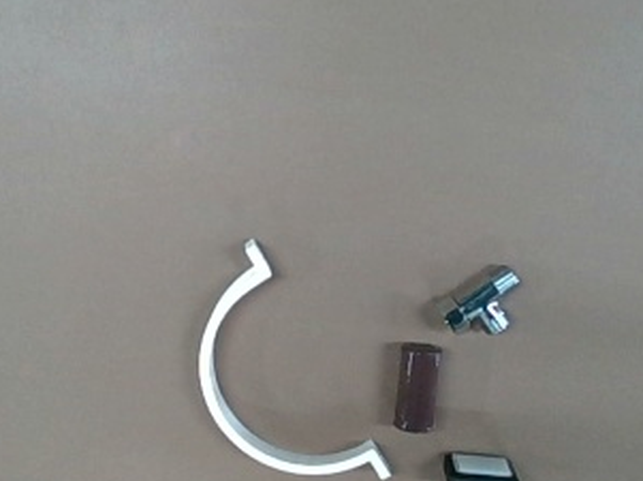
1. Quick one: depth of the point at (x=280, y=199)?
599 millimetres
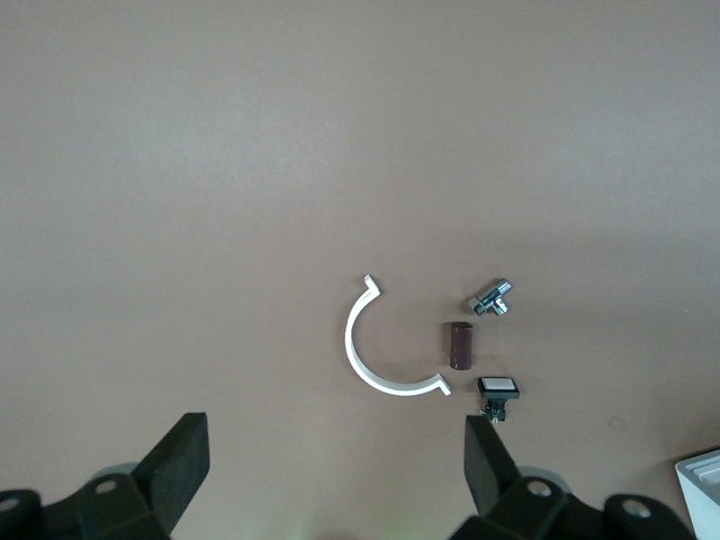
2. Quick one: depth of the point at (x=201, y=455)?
147 millimetres
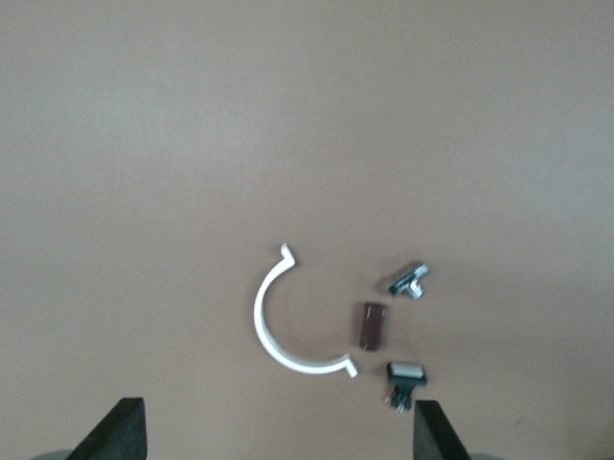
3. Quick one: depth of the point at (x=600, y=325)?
607 millimetres
